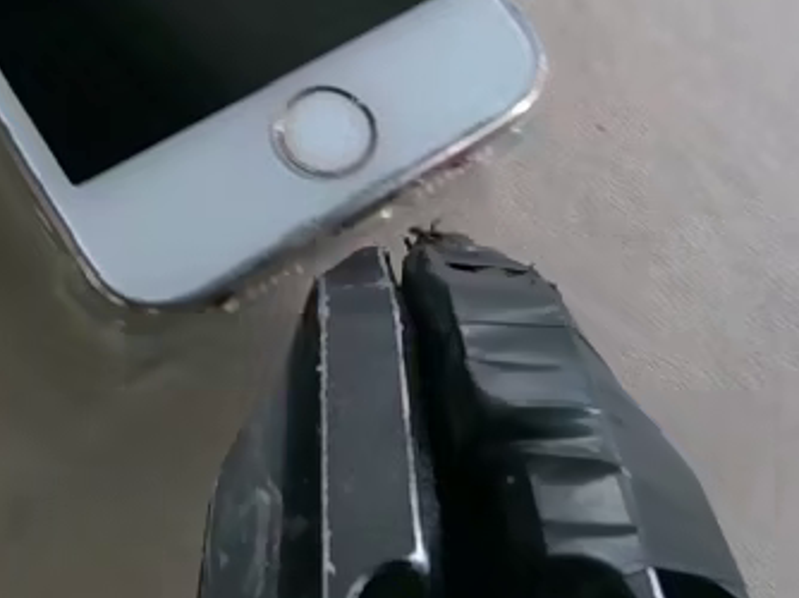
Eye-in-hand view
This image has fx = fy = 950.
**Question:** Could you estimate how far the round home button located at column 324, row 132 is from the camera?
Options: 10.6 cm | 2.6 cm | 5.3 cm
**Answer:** 10.6 cm

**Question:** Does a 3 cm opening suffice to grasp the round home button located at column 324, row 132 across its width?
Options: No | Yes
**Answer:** Yes

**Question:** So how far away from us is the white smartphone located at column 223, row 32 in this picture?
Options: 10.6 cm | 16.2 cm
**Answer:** 10.6 cm

